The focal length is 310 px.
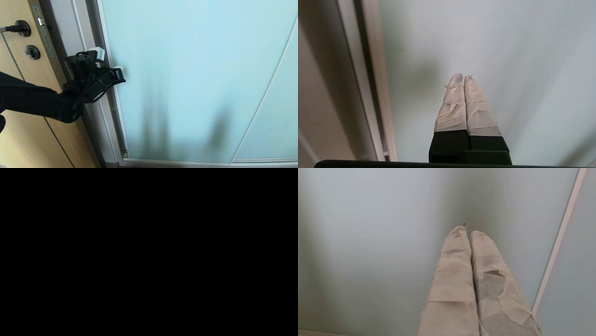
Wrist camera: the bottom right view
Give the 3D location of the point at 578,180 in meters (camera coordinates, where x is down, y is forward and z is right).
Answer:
(-0.123, 0.539, 0.228)

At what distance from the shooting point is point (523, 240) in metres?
0.622

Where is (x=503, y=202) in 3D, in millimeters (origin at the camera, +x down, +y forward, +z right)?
(-91, 575, 104)

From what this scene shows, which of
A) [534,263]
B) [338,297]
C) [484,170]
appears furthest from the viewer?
[338,297]

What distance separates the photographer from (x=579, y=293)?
700 millimetres

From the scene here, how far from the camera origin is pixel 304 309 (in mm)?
812

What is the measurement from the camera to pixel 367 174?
0.562 m

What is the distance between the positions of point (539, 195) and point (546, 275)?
7.68 inches

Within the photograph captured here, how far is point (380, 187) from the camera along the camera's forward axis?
575 mm

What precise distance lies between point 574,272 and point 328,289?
1.890ft

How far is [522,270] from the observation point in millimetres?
668

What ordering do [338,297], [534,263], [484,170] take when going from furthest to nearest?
[338,297] → [534,263] → [484,170]

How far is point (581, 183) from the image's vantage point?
21.33 inches

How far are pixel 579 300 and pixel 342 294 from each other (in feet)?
1.872

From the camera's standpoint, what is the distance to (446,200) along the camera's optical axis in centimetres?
58.1

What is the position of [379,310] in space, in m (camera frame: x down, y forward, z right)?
(0.151, 0.786, -0.174)

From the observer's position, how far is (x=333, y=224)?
63.7 cm

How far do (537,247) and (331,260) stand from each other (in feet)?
1.488

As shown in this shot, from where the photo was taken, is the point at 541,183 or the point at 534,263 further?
the point at 534,263

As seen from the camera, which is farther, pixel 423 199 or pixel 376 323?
pixel 376 323

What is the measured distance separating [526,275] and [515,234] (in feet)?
0.368

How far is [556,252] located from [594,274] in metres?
0.109

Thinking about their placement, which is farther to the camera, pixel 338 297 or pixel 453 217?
pixel 338 297
